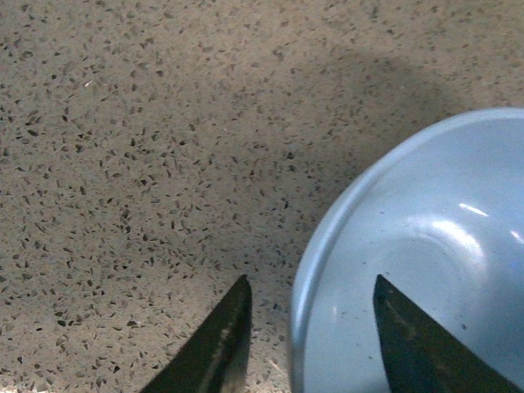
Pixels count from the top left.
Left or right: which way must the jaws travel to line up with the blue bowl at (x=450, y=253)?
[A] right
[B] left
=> A
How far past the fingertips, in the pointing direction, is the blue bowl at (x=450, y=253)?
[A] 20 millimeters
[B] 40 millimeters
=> B
